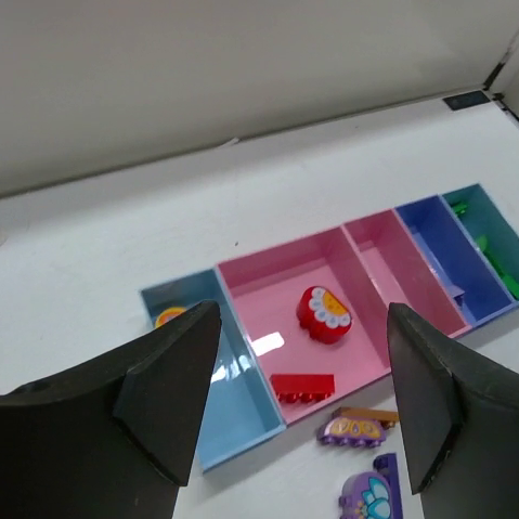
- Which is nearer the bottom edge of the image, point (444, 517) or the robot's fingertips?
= point (444, 517)
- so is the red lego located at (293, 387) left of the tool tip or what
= yes
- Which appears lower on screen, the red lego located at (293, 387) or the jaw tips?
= the red lego located at (293, 387)
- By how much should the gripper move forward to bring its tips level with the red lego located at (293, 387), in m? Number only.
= 0.09
